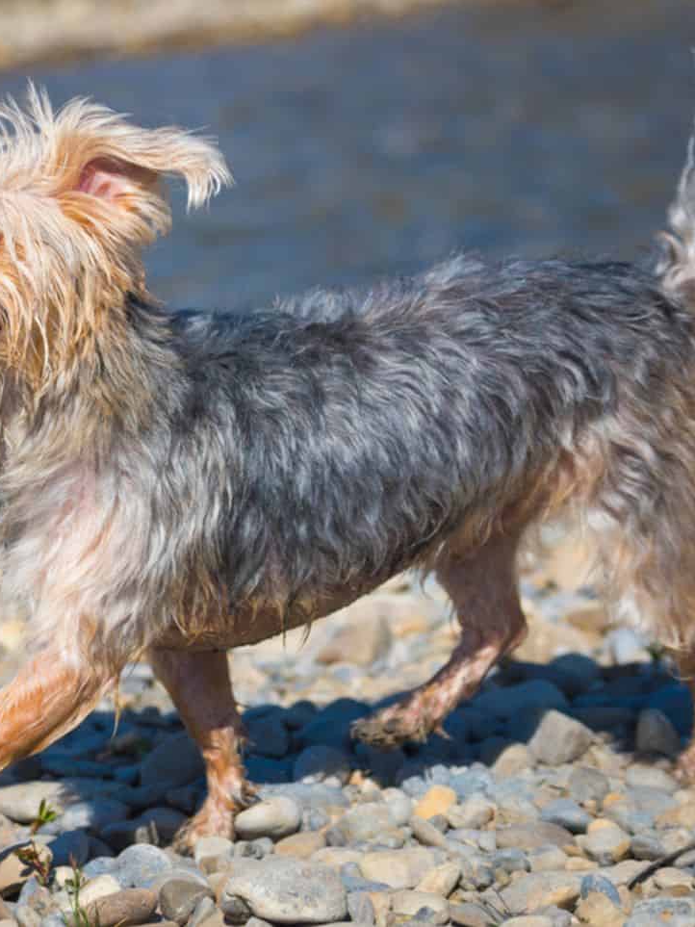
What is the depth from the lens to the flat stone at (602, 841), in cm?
497.3
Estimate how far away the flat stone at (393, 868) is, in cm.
483.2
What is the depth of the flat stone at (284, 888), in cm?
461.7
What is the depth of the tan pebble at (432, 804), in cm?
530.1
